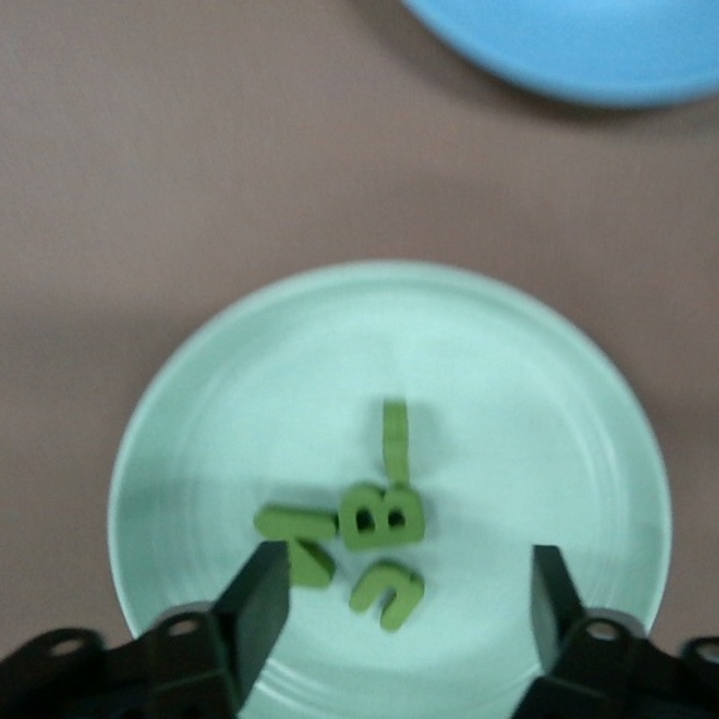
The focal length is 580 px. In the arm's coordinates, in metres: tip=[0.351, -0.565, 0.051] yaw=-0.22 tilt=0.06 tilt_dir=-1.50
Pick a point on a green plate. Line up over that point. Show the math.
Green plate: pixel (562, 405)
Going straight down, the gripper lands at: (415, 524)
Error right in the image ≈ 0.052 m
Error up in the image ≈ 0.041 m
Image right, in the arm's axes = (cos(yaw), sin(yaw)) = (cos(-0.22), sin(-0.22)) = (0.976, -0.218)
Image up, in the arm's axes = (-sin(yaw), cos(yaw)) = (0.218, 0.976)
Move = error right * image right + error up * image up = 0.052 * (0.976, -0.218) + 0.041 * (0.218, 0.976) = (0.060, 0.029) m
New position = tip + move = (0.351, -0.565) + (0.060, 0.029) = (0.411, -0.536) m
Distance to move = sqrt(0.060^2 + 0.029^2) = 0.067 m
Lined up already (within 0.02 m)? 0.067 >= 0.02, so no
